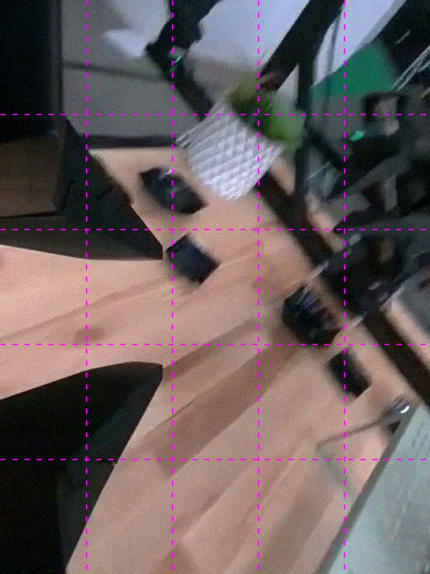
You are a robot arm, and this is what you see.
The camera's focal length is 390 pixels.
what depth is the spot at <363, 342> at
Its depth is about 64.1 centimeters.
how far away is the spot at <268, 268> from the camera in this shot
Maybe 60.9 centimeters.
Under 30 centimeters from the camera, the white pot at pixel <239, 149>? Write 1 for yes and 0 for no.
0
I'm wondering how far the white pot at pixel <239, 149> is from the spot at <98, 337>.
Looks like 35.9 centimeters.
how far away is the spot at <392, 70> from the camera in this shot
302.2 centimeters or so.
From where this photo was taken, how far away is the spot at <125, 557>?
About 29.9 centimeters from the camera.
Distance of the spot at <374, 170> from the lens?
Around 35.3 centimeters.
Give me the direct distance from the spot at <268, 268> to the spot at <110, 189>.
About 54.6 centimeters, straight-line.
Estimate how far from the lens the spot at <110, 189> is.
It's about 7.3 centimeters away.
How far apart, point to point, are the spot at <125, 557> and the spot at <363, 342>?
~47.9 centimeters
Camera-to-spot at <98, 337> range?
Approximately 38.7 centimeters.
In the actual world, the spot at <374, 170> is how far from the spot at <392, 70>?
Roughly 336.2 centimeters.
